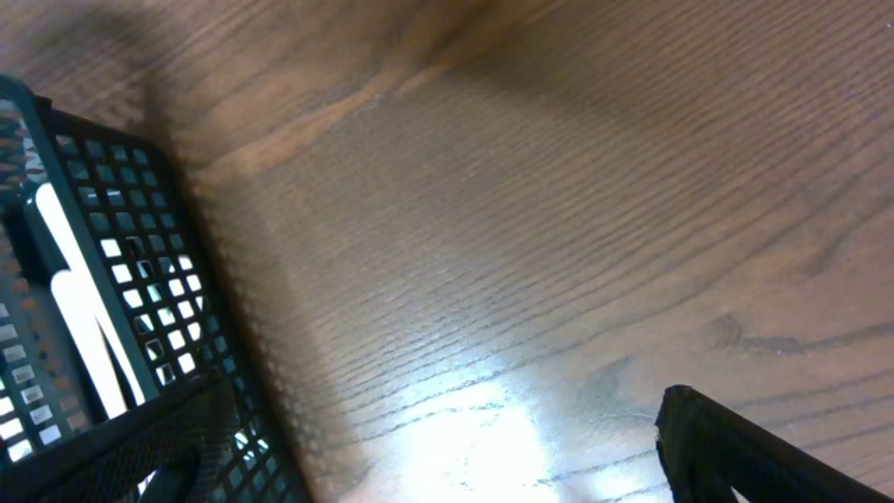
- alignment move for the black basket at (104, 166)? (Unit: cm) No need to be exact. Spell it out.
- Left: sixteen centimetres, up: two centimetres.
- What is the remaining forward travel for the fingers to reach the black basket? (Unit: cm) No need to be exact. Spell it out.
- Fourteen centimetres.
